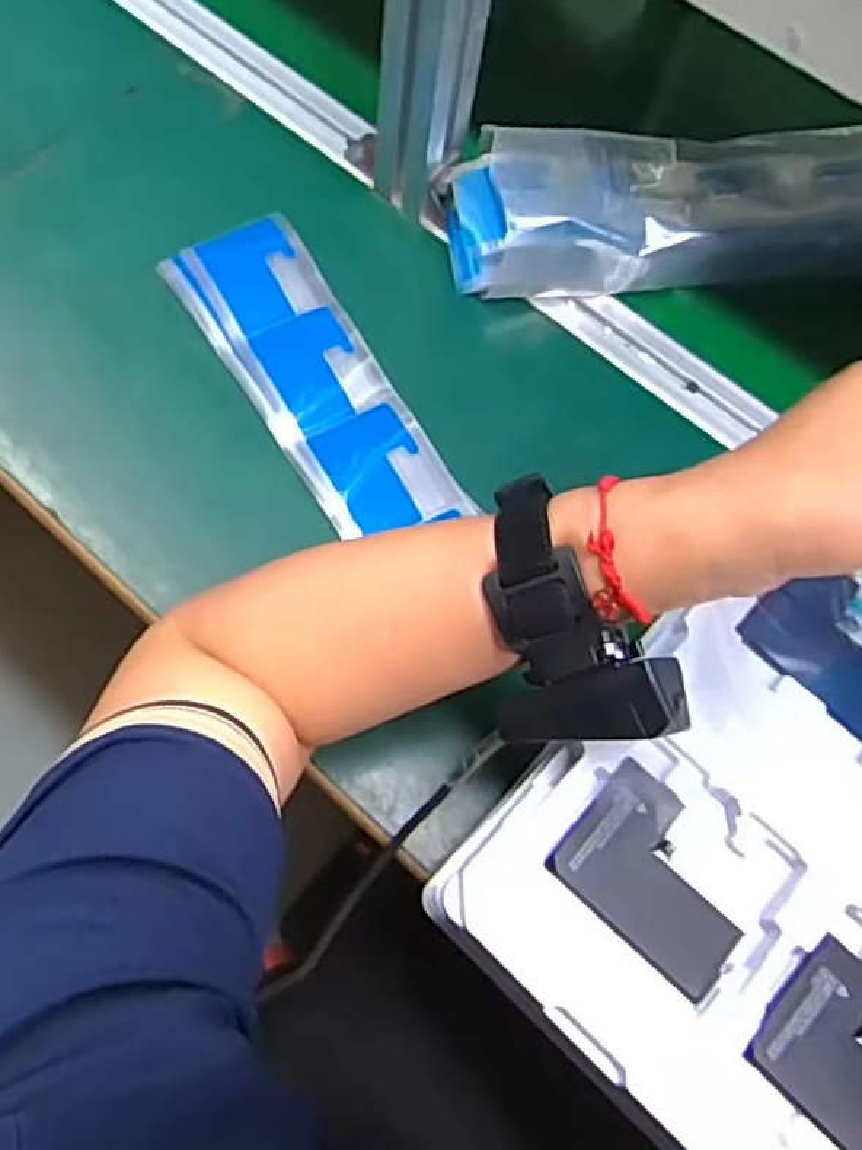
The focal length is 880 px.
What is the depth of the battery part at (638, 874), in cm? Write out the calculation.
Opposite edges: (586, 806), (737, 944)
Physical span ≈ 8.4 cm
Span in pixels = sqrt((737 - 586)^2 + (944 - 806)^2) = 205 px
Distance = focal length * physical span / span in pixels = 880 * 8.4 / 205 = 36.1 cm
